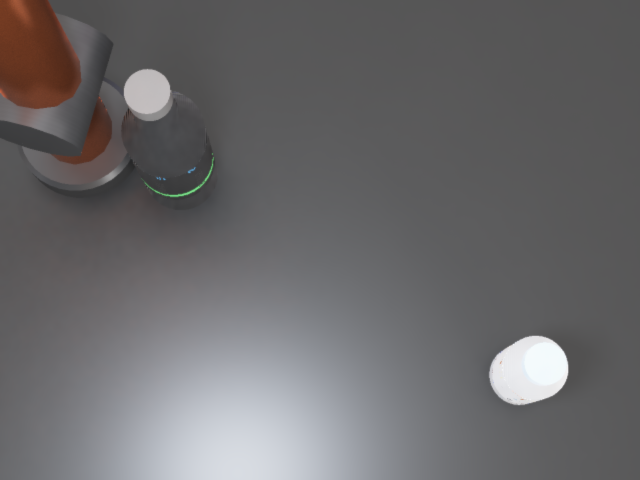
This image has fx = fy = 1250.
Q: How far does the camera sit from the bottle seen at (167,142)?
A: 0.867m.
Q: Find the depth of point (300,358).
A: 1.010m.
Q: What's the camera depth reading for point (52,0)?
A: 1.062m.
